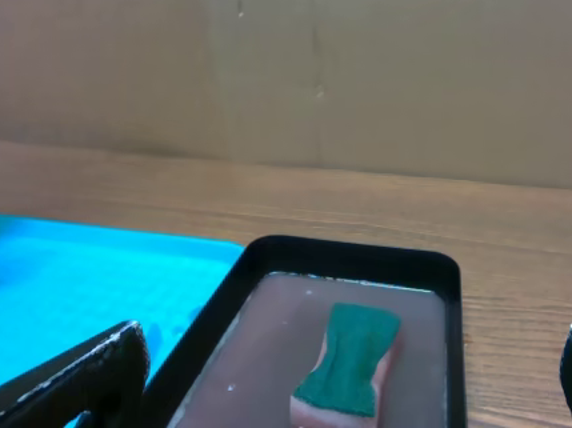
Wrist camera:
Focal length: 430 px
| sideways move to the green sponge near (x=363, y=327) | Right by 0.3 in. |
| the green sponge near (x=363, y=327) distance along gripper axis | 6.7 in. |
